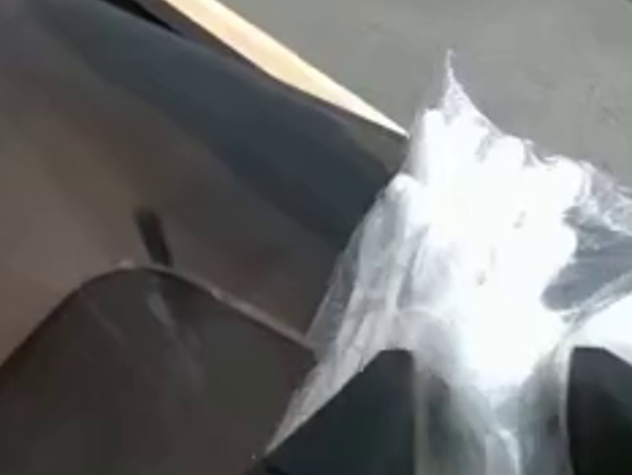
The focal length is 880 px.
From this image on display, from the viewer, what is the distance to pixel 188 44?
0.16m

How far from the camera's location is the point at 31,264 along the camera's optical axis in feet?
0.74

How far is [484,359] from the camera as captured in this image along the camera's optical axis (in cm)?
10.4

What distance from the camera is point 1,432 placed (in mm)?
212

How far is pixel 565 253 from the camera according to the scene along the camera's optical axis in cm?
12.0

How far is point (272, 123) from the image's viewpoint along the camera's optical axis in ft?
0.53

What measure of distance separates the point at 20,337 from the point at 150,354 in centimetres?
3.3

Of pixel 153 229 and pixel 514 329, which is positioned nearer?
pixel 514 329

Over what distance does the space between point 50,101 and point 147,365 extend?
0.07m

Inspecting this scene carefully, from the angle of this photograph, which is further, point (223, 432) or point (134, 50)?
point (223, 432)

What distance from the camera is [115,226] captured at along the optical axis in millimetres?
228

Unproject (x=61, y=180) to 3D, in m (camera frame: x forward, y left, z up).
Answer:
(0.213, 0.058, 0.013)

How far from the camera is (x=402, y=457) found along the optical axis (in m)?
0.08

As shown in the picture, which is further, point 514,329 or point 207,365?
point 207,365

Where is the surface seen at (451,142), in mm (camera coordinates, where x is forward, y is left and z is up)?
(134, -21, 15)

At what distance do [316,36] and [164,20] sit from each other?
1.26 m

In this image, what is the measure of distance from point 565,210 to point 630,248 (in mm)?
11
